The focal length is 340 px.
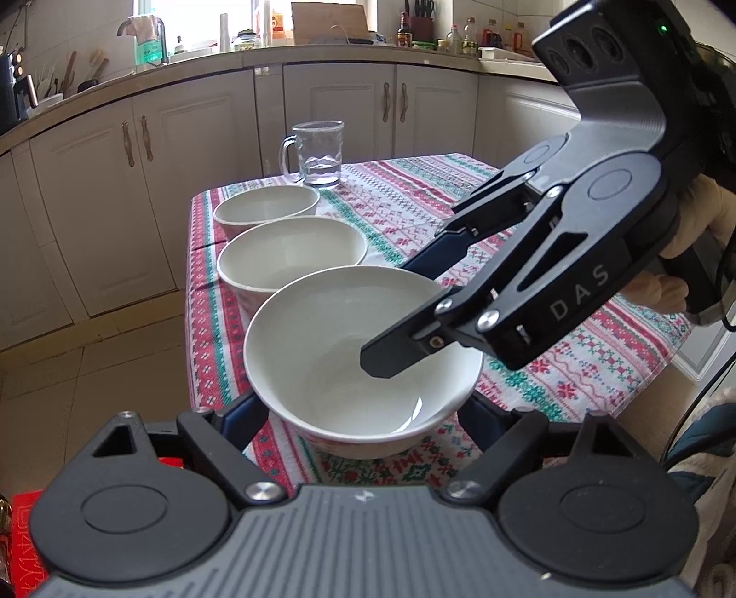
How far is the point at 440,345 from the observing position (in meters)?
0.12

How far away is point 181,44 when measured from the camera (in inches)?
37.24

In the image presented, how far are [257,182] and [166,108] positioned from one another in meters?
0.55

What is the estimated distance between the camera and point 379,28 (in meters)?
1.18

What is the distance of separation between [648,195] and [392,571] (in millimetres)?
104

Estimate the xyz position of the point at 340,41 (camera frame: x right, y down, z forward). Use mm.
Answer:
(-103, -1141, 1123)

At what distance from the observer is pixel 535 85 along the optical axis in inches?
33.01

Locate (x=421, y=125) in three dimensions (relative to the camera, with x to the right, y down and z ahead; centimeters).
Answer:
(20.3, -66.8, 110.0)

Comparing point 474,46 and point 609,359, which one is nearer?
point 609,359

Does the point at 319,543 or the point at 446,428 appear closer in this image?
the point at 319,543

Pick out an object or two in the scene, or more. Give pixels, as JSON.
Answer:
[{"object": "glass mug", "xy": [317, 154]}, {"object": "patterned tablecloth", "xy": [491, 247]}]

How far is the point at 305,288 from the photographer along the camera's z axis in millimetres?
182

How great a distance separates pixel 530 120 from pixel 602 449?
1.20 metres

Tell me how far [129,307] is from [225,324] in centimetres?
103.0

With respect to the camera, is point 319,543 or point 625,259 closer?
point 319,543

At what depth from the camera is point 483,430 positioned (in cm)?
11.4

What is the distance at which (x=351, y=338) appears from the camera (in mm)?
188

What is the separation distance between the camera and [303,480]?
0.16 meters
